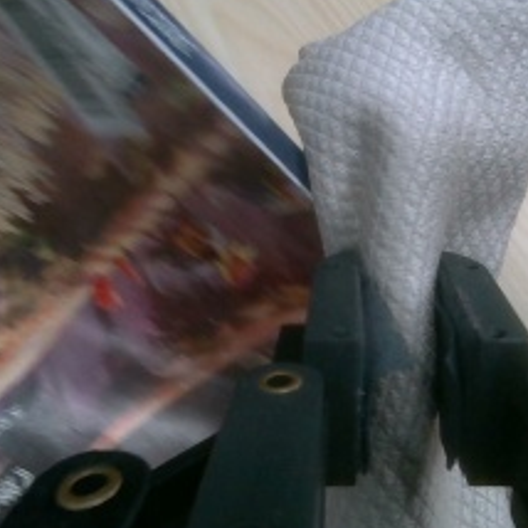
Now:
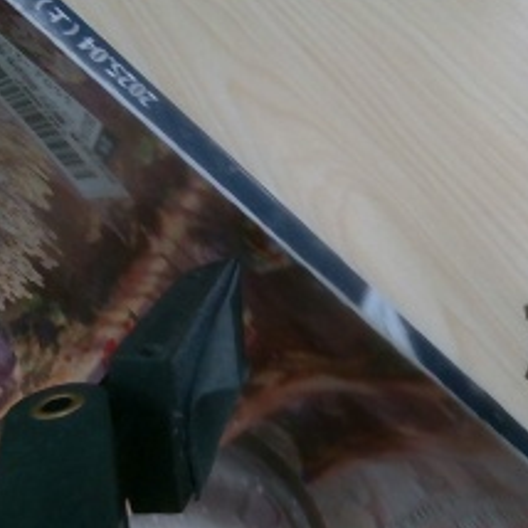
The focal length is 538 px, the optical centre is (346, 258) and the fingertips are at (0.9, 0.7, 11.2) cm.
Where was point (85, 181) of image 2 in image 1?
[97, 119]
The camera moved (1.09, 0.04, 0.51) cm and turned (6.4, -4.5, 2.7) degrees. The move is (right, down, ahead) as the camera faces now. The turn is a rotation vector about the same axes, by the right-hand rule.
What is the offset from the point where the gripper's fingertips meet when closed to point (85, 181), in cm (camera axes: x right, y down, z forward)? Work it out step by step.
In image 1: (97, 119)
Lens distortion: small
Corrected for the turn = (97, 119) rotated by (-6.4, 4.5, -2.7) degrees = (147, 195)
Disparity in x = 147 - 85 = 62 px
Pixels from centre = 147 - 346 = -199 px
Depth = (focal length * move right - pixels from centre * move ahead) / disparity = (538 * 1.09 - (-199) * 0.51) / 62 = (586.42 - (-101.49)) / 62 = 687.91 / 62 = 11.1 cm
Right of the camera = (x - centre x) * depth / focal length = (85 - 346) * 11.1 / 538 = -5.4 cm
Down from the camera = (y - centre y) * depth / focal length = (181 - 258) * 11.1 / 538 = -1.6 cm
From the fingertips = (right, down, depth) - fingertips = (-5.4, -1.6, 11.1) - (0.9, 0.7, 11.2) = (-6.3, -2.3, -0.1) cm
If I closed now, would that point be between the fingertips? no
